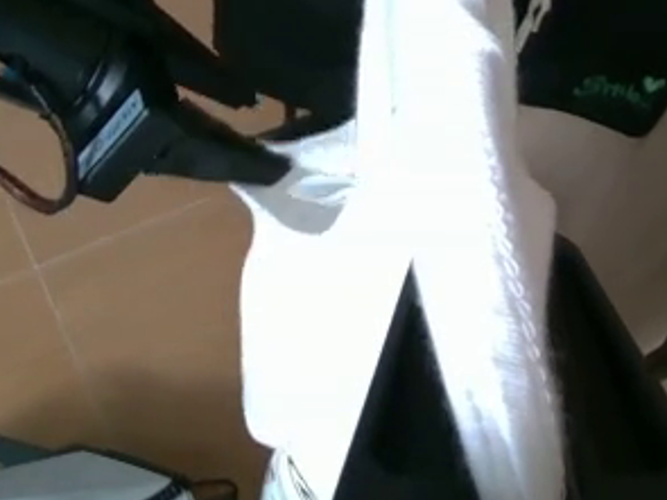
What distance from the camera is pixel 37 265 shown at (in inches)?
52.14

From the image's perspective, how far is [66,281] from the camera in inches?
51.86

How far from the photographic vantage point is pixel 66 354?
1.269 meters

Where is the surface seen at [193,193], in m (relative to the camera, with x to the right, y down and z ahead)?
(-0.251, -0.103, 1.394)

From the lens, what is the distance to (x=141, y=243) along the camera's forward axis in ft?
4.447

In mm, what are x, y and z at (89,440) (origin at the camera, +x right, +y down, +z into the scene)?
(-386, 306, 1219)

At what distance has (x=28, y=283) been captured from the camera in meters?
1.310

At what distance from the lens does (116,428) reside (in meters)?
1.229

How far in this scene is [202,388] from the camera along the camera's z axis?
126.3cm

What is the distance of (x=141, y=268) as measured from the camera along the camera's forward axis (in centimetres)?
133.7

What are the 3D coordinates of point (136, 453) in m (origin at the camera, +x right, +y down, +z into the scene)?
(-0.312, 0.329, 1.214)

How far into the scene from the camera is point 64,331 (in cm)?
128.4
